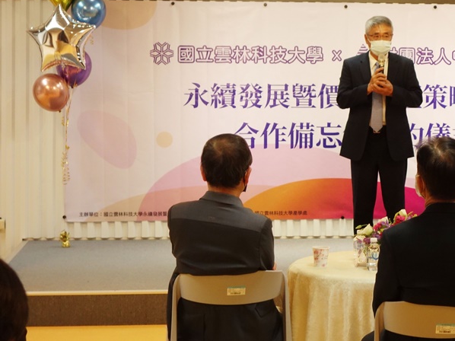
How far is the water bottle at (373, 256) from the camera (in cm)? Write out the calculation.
Edges: (374, 237), (370, 271)
True size ~ 14.3 cm
Size in pixels = sqrt((374 - 370)**2 + (271 - 237)**2) = 34 px
Focal length ~ 1580 px
Distance = focal length * true size / size in pixels = 1580 * 14.3 / 34 = 664.5 cm
